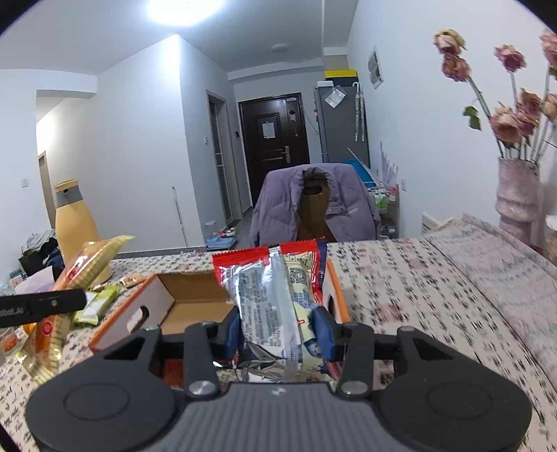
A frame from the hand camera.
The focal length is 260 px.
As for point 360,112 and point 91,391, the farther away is point 360,112.
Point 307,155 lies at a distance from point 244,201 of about 1.4 m.
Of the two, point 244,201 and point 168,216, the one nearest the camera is point 168,216.
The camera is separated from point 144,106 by 2.4 m.
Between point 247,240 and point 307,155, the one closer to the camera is point 247,240.
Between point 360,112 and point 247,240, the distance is 2.1 m.
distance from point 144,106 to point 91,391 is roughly 3.3 m
